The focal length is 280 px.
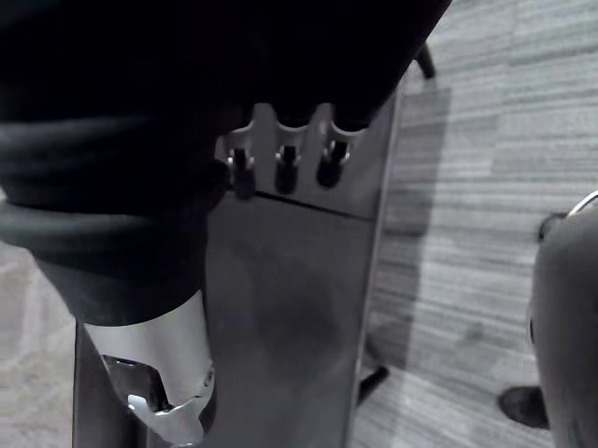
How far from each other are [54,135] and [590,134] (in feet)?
2.079

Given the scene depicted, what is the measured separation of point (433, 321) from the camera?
571 mm

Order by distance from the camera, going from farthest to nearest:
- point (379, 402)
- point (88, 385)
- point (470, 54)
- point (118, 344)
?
point (379, 402), point (470, 54), point (88, 385), point (118, 344)

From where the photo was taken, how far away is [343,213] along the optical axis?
36.6cm

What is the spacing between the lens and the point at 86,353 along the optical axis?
165mm

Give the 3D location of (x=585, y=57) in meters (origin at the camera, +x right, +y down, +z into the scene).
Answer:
(0.456, -0.273, 0.422)

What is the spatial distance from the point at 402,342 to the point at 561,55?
1.920 feet

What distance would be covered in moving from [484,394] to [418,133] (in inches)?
20.57

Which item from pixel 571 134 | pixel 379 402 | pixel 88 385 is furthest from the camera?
pixel 379 402

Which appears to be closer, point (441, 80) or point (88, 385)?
point (88, 385)

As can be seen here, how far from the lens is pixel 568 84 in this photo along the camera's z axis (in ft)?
1.434

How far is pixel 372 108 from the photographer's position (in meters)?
0.083

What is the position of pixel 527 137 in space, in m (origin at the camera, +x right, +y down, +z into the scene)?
(0.396, -0.161, 0.473)

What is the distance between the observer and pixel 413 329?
59.8 cm

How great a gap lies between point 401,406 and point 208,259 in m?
0.609

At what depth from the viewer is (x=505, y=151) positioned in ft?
1.622

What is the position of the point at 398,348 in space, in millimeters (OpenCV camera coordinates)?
(233, 255, 619)

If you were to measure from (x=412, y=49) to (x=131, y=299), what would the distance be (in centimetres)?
8.0

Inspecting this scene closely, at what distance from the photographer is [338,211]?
358 mm

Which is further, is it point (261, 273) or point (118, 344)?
point (261, 273)

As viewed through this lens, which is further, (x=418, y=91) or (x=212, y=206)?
(x=418, y=91)

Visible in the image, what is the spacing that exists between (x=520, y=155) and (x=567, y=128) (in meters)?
0.069

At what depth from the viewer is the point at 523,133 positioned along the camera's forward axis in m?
0.476
